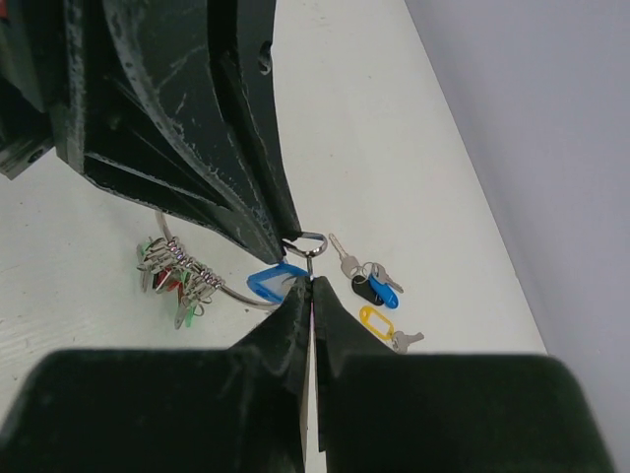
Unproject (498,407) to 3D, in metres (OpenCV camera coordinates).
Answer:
(0.015, 0.014, 0.032)

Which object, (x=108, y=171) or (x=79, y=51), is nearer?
(x=79, y=51)

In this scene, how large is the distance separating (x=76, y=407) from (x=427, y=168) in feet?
1.86

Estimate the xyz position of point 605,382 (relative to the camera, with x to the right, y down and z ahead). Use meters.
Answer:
(0.439, 0.218, 0.576)

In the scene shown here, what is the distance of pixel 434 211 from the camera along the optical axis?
535 millimetres

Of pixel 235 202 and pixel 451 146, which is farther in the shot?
pixel 451 146

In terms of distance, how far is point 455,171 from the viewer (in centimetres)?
59.5

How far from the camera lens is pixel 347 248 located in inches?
16.62

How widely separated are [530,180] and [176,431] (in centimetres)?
67.4

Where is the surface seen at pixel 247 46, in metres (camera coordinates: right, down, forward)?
(-0.018, -0.049, 0.098)

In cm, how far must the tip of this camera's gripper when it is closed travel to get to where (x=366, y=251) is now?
29.3

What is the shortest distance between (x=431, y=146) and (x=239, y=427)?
1.961 ft

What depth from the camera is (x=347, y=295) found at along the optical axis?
40.4cm

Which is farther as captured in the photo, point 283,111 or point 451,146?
point 451,146

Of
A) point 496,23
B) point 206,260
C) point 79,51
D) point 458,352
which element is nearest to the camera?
point 79,51

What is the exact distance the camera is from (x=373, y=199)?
1.537 ft

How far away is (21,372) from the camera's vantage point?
23.7cm

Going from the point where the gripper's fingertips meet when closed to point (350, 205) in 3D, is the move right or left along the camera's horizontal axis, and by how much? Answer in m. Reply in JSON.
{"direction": "right", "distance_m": 0.041}

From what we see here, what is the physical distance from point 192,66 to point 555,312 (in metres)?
0.69

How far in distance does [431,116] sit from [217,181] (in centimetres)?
56.5

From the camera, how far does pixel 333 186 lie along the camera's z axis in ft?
1.43

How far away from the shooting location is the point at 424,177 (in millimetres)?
543

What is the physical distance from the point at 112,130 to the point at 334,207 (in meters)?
0.32

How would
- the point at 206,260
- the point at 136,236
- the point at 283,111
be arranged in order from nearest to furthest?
the point at 136,236, the point at 206,260, the point at 283,111

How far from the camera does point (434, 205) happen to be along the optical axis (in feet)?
1.77

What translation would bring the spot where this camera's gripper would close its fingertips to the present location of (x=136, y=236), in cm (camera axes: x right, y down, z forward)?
(-14.0, -1.9, 14.9)

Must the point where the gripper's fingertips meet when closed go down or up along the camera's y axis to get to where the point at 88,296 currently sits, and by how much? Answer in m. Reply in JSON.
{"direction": "down", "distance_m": 0.023}
